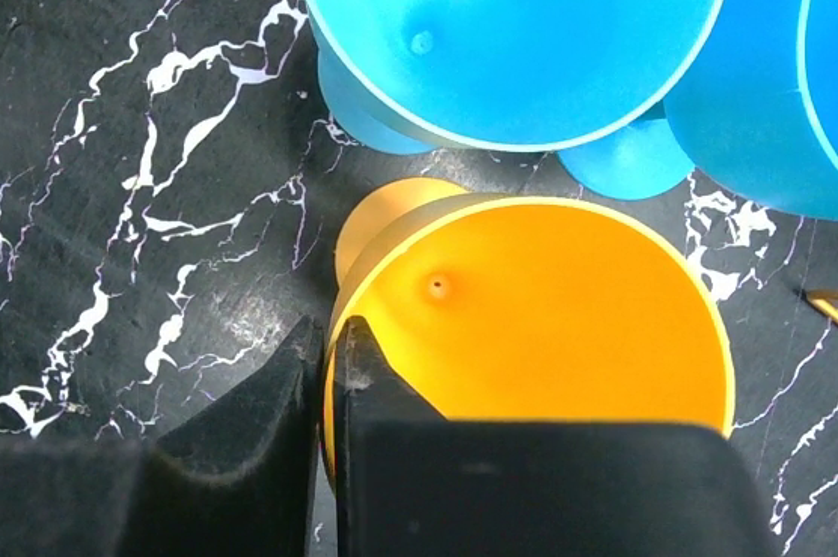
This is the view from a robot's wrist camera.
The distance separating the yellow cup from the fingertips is 6.6 cm.
